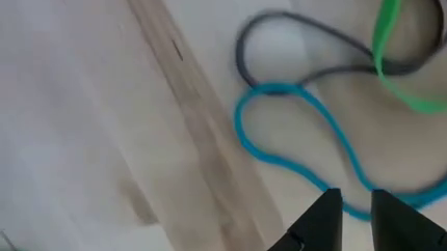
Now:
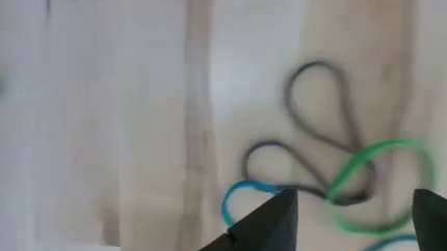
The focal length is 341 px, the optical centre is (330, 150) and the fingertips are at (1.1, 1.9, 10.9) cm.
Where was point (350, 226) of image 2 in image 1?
[431, 101]
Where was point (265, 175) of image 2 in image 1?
[273, 69]
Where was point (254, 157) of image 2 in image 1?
[248, 49]
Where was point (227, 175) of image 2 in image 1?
[225, 89]
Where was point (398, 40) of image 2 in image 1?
out of view
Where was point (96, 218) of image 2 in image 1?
[121, 195]
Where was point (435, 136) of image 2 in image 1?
out of view
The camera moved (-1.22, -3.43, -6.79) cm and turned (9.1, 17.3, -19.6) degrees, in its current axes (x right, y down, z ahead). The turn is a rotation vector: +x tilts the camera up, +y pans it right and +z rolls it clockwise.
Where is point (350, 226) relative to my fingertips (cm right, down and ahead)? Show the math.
Same point in image 1: (431, 101)
Lens distortion: small
Corrected for the turn = (431, 101) rotated by (-9.1, -17.3, 19.6) degrees = (328, 174)
Parallax in y = 174 − 226 = -52 px
Pixels from centre = 174 − 150 = 24 px
Depth = (focal length × move down − pixels from centre × move ahead) ÷ parallax = (341 × (-3.43) − 24 × (-6.79)) ÷ (-52) = (-1169.63 − (-162.96)) ÷ (-52) = -1006.67 ÷ (-52) = 19.4 cm
Right of the camera = (x − centre x) × depth ÷ focal length = (350 − 330) × 19.4 ÷ 341 = 1.1 cm
Down from the camera = (y − centre y) × depth ÷ focal length = (226 − 150) × 19.4 ÷ 341 = 4.3 cm
Offset = (right, down, depth) − fingertips = (1.1, 4.3, 19.4) − (1.1, 1.9, 10.9) = (0.0, 2.4, 8.5) cm
Would the fingertips close on that exact spot? no
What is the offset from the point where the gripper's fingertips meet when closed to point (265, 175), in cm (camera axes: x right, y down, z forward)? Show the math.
Same point in image 1: (273, 69)
Lens distortion: small
Corrected for the turn = (273, 69) rotated by (-9.1, -17.3, 19.6) degrees = (188, 86)
Parallax in y = 86 − 175 = -89 px
Pixels from centre = 86 − 150 = -64 px
Depth = (focal length × move down − pixels from centre × move ahead) ÷ parallax = (341 × (-3.43) − (-64) × (-6.79)) ÷ (-89) = (-1169.63 − 434.56) ÷ (-89) = -1604.19 ÷ (-89) = 18.0 cm
Right of the camera = (x − centre x) × depth ÷ focal length = (265 − 330) × 18.0 ÷ 341 = -3.4 cm
Down from the camera = (y − centre y) × depth ÷ focal length = (175 − 150) × 18.0 ÷ 341 = 1.3 cm
Offset = (right, down, depth) − fingertips = (-3.4, 1.3, 18.0) − (1.1, 1.9, 10.9) = (-4.5, -0.6, 7.1) cm
Would the fingertips close on that exact spot? no
